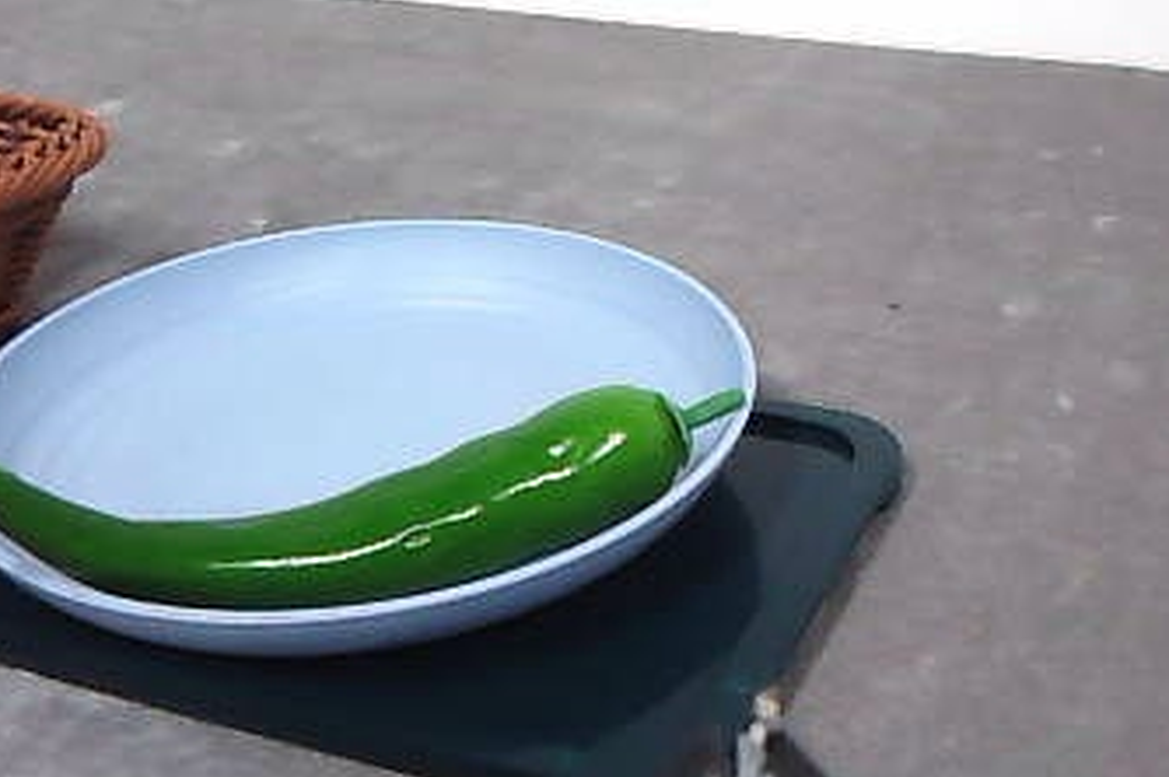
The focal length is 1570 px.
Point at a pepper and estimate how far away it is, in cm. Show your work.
Pixel: (551, 481)
Endpoints: (25, 549), (682, 471)
Size in the image = √((682 - 25)² + (549 - 471)²) = 662 px
True size ≈ 14.2 cm
Distance from the camera = focal length × true size / size in the image = 1570 × 14.2 / 662 = 33.7 cm
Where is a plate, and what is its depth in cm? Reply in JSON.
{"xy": [246, 376], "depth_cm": 45.1}
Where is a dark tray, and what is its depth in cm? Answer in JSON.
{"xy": [558, 708], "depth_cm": 33.3}
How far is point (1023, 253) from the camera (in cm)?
54.9
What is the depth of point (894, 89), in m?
0.708
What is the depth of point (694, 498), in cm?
36.8
